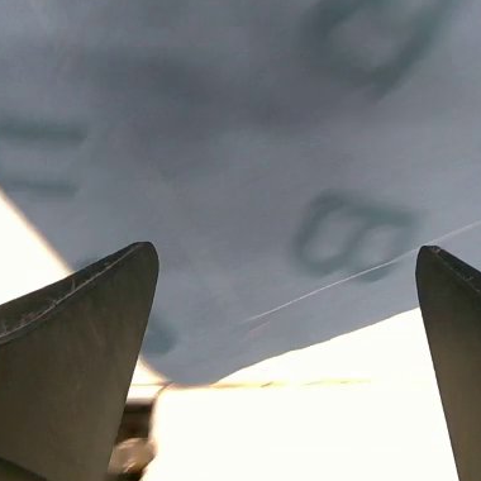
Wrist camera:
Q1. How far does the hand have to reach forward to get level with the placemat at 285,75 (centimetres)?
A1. 6.2 cm

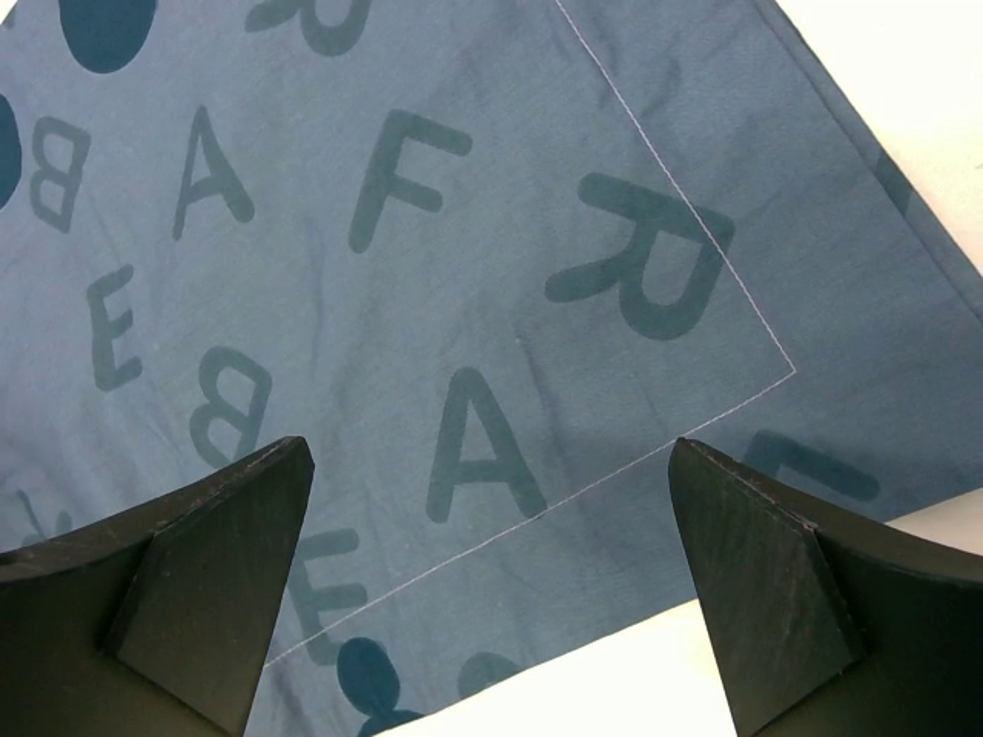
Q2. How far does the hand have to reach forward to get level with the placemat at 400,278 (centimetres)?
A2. 10.5 cm

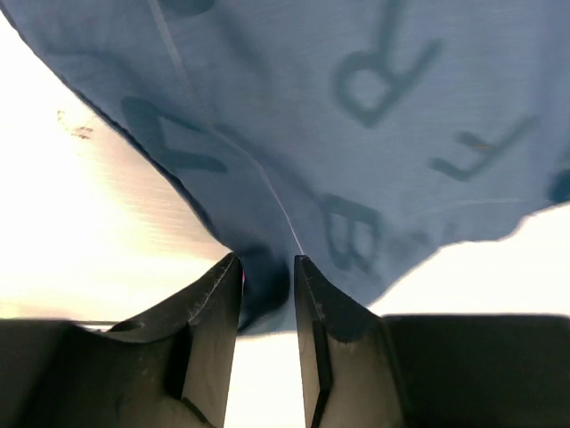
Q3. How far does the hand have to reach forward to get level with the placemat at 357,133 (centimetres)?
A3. 8.9 cm

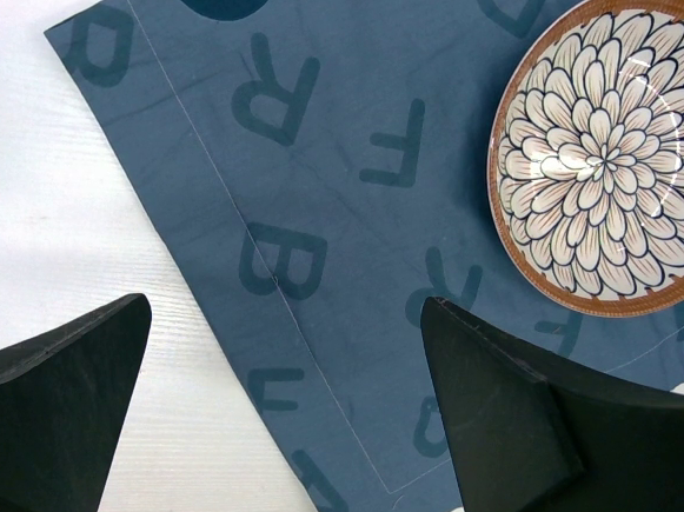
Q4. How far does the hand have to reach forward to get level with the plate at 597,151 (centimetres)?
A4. 16.9 cm

